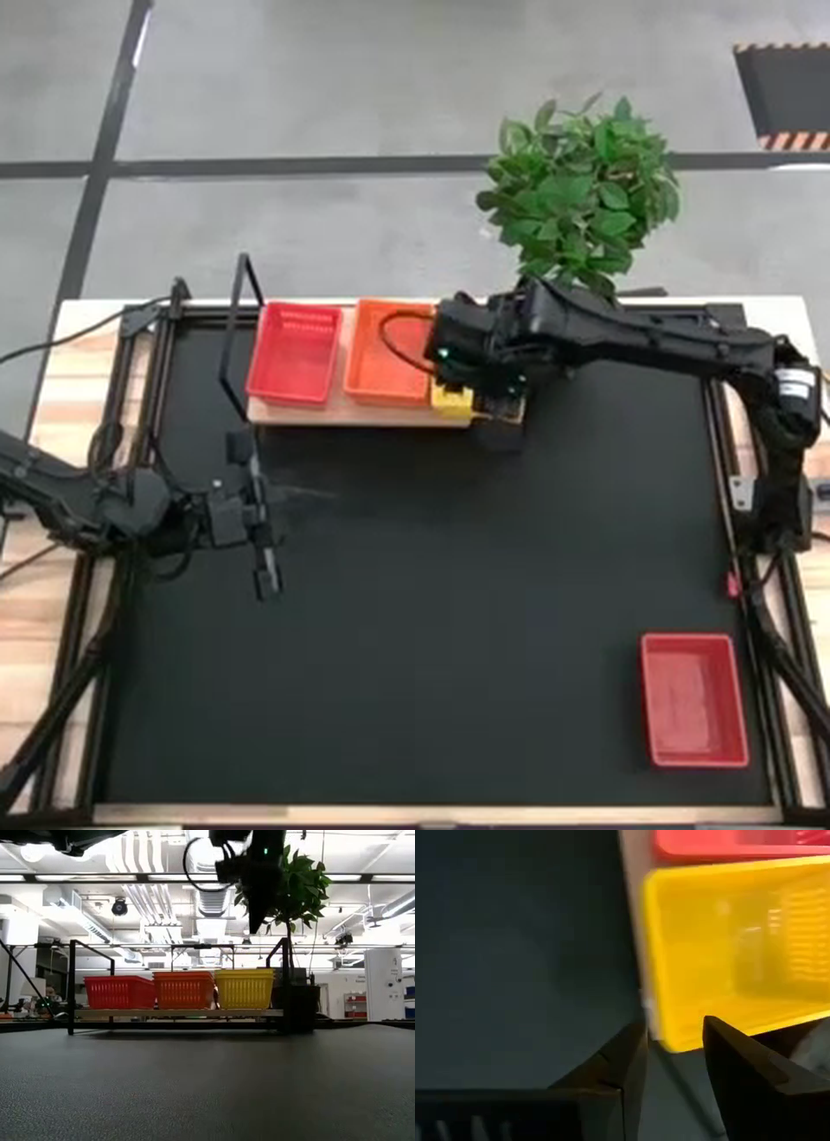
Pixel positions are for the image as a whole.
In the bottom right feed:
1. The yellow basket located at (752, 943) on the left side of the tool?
Nope
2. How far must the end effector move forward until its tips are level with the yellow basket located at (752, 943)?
20.6 centimetres
